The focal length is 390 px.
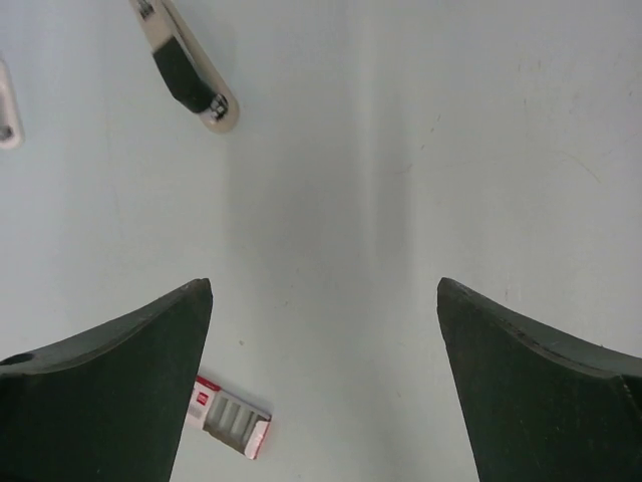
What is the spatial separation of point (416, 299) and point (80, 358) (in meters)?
0.273

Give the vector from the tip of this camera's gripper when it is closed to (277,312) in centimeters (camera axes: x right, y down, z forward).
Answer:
(-3.9, 5.0, 19.6)

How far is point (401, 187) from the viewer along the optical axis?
32.5 cm

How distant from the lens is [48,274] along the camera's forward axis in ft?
1.347

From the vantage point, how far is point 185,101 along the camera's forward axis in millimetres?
323

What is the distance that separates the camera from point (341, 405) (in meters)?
0.326

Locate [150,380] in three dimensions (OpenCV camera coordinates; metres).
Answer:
(-0.044, 0.037, 0.099)

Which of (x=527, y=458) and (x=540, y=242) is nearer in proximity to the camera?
(x=527, y=458)

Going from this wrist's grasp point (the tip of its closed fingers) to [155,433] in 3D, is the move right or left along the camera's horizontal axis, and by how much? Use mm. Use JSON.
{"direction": "left", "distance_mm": 43}

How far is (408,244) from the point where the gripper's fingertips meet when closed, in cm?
18.6

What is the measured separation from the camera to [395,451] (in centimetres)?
31.3

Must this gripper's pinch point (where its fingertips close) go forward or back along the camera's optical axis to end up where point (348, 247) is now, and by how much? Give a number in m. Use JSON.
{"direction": "forward", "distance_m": 0.184}

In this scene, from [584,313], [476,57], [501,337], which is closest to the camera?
[501,337]

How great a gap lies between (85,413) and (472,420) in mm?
101

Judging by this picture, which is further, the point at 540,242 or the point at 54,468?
the point at 540,242

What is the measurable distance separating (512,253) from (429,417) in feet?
0.477

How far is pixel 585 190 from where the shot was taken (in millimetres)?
291

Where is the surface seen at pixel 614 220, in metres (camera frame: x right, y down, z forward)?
(0.217, -0.012, 0.285)

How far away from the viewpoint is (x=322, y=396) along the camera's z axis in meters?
0.331

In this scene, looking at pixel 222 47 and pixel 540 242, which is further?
pixel 222 47

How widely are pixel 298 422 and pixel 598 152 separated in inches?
12.78

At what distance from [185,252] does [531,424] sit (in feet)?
1.118

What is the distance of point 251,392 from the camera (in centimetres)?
34.8

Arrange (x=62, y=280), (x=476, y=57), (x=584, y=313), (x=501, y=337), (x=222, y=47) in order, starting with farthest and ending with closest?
(x=62, y=280), (x=222, y=47), (x=476, y=57), (x=584, y=313), (x=501, y=337)

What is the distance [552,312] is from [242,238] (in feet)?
0.863

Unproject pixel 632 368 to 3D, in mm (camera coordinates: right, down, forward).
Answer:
(54, 23, 66)

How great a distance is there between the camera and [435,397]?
0.308 m
